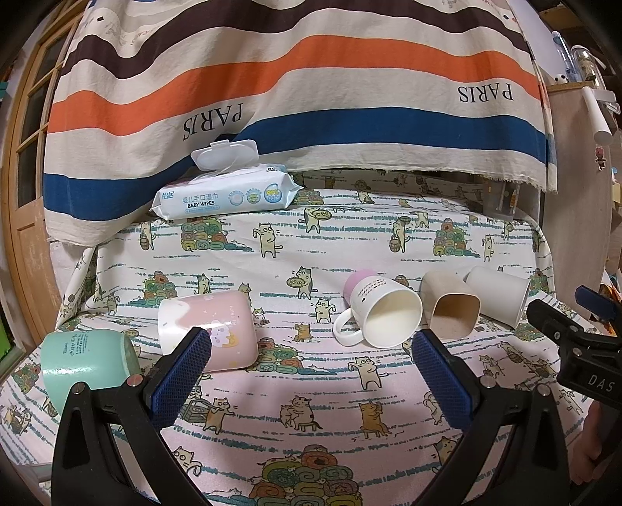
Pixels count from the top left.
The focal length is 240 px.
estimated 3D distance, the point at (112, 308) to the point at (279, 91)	47.4 cm
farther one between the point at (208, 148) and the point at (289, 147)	the point at (289, 147)
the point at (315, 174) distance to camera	45.3 cm
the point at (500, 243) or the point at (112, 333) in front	the point at (112, 333)
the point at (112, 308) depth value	32.5 cm
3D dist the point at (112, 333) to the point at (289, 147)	36.4 cm
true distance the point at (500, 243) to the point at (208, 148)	54.4 cm
